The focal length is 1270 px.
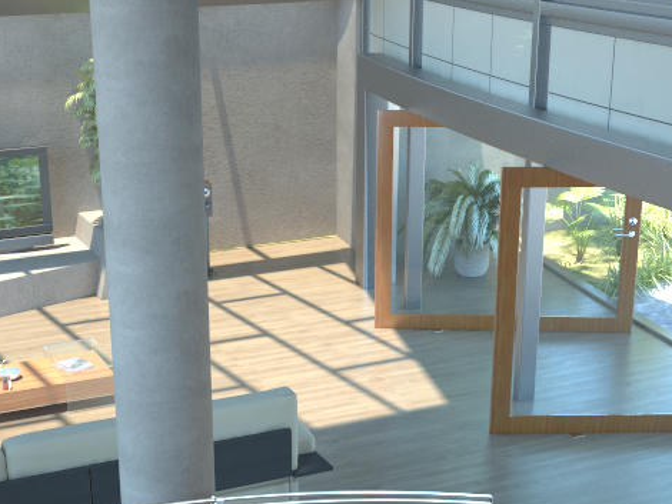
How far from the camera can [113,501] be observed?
7.10 metres

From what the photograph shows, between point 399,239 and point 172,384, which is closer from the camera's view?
point 172,384

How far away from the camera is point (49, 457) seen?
6.92 m

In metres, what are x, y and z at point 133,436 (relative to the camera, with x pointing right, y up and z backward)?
(-0.78, -0.71, -4.83)

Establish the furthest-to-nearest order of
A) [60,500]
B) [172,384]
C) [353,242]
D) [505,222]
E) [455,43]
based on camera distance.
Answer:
[353,242] → [455,43] → [505,222] → [60,500] → [172,384]

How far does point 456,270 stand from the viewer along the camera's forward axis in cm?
1137

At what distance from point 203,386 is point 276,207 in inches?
373

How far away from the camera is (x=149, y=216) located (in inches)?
180

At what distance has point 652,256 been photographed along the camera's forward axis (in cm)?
894

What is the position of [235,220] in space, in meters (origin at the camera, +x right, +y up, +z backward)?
(-1.12, 0.34, -14.09)

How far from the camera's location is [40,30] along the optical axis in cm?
1267

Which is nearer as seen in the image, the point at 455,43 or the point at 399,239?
the point at 455,43

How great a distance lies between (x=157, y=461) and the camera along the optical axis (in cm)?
483

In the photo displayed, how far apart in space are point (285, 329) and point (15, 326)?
250cm

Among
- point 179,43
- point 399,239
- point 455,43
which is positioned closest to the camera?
point 179,43

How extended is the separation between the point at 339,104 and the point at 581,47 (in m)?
5.74

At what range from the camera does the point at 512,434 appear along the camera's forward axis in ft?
30.3

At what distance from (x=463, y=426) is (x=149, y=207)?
531 cm

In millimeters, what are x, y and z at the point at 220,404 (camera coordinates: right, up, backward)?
(-677, -899, -7395)

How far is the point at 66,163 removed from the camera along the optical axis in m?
13.1

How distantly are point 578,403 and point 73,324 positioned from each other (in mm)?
4853

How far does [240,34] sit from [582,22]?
18.6 ft
